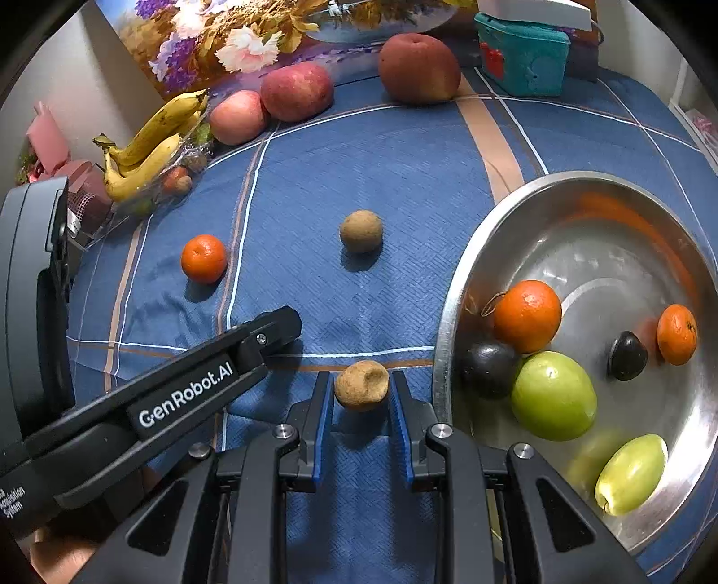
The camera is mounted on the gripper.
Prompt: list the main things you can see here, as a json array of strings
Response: ["black gripper", "metal bowl", "small round brown fruits", "small orange citrus fruits", "green fruits", "dark fruits", "bananas", "reddish round fruits", "teal container", "blue cloth with stripes", "floral picture"]

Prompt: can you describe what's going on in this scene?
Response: a black two-jawed gripper is reaching over a blue cloth with a small round brown fruit between its jaws. to the right is a shiny metal bowl with green, orange and dark fruits in it. more fruit, including bananas, sits toward the back near a colorful floral picture.

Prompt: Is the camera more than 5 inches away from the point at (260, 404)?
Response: Yes.

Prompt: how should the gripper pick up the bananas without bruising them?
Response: grip gently around the middle, lift slowly

